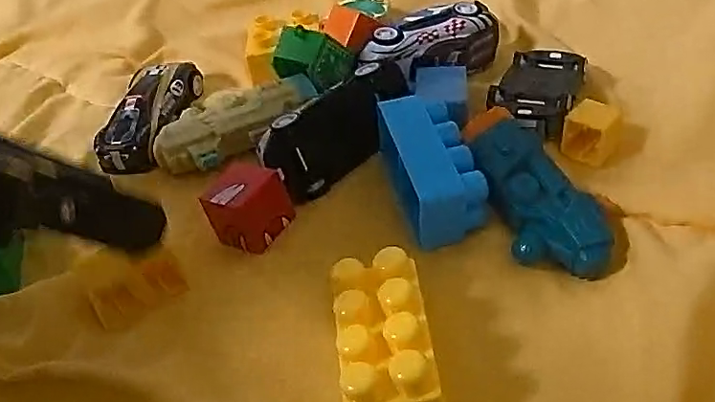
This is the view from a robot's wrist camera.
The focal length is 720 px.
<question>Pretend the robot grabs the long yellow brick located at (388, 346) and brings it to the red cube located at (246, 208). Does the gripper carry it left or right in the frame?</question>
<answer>left</answer>
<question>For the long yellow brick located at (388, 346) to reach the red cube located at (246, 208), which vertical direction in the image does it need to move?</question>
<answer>up</answer>
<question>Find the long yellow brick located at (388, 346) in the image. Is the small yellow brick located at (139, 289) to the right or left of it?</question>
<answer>left</answer>
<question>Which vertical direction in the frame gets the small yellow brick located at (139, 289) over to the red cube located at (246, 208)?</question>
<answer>up</answer>
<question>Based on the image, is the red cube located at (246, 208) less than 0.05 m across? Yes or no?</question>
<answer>yes</answer>
